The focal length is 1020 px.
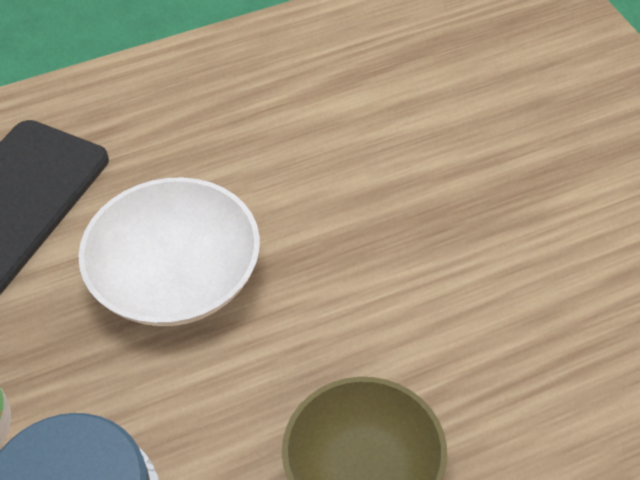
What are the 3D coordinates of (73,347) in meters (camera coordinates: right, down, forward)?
(-0.137, 0.060, 0.564)

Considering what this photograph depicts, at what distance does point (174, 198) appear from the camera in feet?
1.973

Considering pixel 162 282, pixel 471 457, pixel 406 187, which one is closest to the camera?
pixel 471 457

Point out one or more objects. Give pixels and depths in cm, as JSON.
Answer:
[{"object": "bowl", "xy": [169, 251], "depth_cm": 59.7}]

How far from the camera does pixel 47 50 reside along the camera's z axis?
1.639 metres

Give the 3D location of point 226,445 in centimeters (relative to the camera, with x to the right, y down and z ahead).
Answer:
(-4.8, 10.6, 52.6)

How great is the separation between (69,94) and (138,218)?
13.5 cm

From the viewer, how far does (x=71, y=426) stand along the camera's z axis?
38.2cm

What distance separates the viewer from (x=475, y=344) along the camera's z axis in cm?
55.9

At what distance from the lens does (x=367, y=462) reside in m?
0.514

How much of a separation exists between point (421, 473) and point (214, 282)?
16.4cm

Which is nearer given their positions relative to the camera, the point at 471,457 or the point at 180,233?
the point at 471,457

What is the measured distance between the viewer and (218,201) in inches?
23.43

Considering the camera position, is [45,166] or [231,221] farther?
[45,166]

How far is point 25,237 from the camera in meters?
0.601

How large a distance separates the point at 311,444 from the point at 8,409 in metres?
0.162

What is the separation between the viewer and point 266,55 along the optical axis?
0.703m

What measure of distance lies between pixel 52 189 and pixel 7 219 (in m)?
0.033
